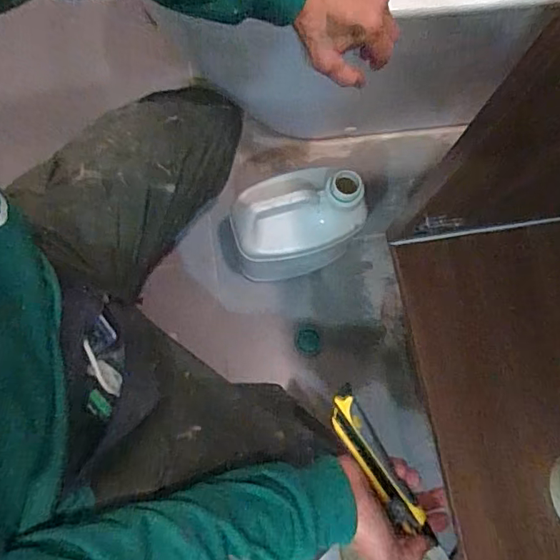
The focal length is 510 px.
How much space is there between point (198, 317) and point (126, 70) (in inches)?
18.84

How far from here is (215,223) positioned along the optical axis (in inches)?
33.52

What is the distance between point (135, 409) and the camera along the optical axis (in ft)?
1.75

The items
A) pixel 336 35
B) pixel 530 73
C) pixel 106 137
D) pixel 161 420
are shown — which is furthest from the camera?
pixel 106 137

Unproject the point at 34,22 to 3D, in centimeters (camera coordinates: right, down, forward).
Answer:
(-42.2, -44.5, 84.4)

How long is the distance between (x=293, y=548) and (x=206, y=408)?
0.20 meters

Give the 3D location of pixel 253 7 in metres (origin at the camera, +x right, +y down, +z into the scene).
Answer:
(-0.024, -0.247, 0.434)

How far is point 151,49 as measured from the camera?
874 millimetres

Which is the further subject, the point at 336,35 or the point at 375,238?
the point at 375,238

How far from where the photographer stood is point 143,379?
0.55 metres

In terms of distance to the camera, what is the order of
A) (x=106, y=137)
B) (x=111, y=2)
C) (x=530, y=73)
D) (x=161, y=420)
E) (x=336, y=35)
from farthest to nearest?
(x=111, y=2)
(x=106, y=137)
(x=161, y=420)
(x=336, y=35)
(x=530, y=73)

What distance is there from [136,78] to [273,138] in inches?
11.14

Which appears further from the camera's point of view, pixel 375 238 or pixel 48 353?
pixel 375 238

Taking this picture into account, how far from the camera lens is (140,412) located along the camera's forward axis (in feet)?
1.77

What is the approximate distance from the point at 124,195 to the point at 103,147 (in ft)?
0.21

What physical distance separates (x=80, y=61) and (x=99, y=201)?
0.47 metres

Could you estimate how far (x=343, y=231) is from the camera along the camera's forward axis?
671mm

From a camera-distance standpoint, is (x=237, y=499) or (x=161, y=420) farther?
(x=161, y=420)

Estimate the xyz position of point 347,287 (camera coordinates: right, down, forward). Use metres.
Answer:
(0.114, 0.009, 0.859)

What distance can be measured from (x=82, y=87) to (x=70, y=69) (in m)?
0.04

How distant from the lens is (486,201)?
0.51 metres

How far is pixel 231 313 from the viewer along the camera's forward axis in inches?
33.80

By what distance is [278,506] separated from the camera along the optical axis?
47.1 centimetres
